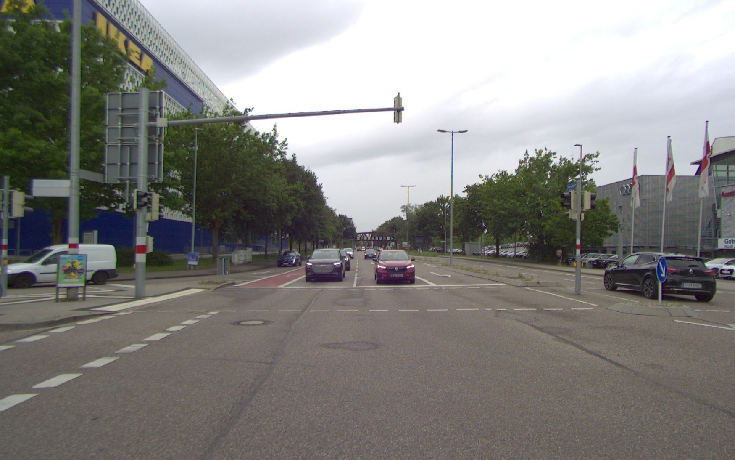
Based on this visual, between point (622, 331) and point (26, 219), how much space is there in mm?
47156

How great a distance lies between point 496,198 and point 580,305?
39.1 meters

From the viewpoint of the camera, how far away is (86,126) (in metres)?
23.0

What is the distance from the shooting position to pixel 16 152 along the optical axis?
20.9m

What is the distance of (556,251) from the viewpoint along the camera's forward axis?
44380 mm

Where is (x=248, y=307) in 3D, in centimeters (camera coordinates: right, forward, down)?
(-285, 992, 179)

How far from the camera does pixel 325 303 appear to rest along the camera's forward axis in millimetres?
10802

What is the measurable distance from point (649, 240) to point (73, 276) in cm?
6489

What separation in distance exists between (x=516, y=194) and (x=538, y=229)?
194 inches

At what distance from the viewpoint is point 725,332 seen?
7.06m

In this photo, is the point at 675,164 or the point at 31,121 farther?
the point at 675,164

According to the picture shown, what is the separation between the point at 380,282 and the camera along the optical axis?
17.2m

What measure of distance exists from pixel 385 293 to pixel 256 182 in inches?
1018

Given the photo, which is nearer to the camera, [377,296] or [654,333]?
[654,333]

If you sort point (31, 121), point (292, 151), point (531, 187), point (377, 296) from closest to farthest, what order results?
point (377, 296), point (31, 121), point (531, 187), point (292, 151)

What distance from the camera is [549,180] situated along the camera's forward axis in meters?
42.8

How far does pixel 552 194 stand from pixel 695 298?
32.6m

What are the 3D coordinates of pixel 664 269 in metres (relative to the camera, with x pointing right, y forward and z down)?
(8.57, 11.89, 1.09)

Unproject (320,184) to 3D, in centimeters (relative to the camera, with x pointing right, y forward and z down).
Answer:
(-874, 7713, -818)

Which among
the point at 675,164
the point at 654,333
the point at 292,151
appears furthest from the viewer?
the point at 292,151

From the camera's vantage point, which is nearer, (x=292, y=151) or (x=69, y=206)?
(x=69, y=206)

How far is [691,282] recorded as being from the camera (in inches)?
457

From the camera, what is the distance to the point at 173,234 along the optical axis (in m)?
60.0
